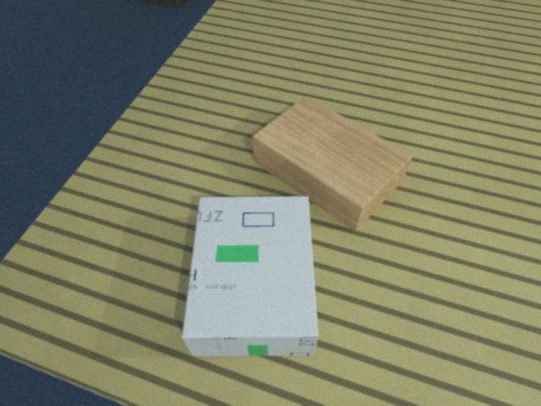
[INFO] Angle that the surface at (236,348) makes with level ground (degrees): 90
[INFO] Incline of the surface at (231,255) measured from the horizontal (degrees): 0
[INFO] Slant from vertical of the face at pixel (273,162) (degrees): 0
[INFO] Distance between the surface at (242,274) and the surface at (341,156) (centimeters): 11.5
